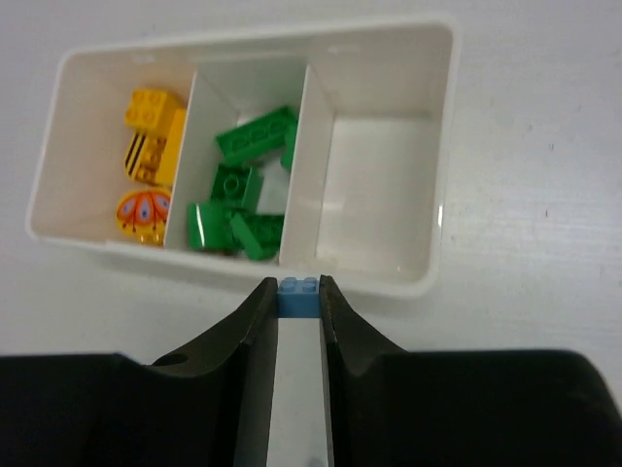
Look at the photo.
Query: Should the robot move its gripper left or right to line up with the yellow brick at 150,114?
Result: Left
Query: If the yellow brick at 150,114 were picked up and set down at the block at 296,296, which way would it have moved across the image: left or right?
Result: Right
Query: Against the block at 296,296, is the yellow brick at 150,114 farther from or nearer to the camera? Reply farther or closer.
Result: Farther
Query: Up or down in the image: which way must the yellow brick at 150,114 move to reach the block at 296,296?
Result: Down
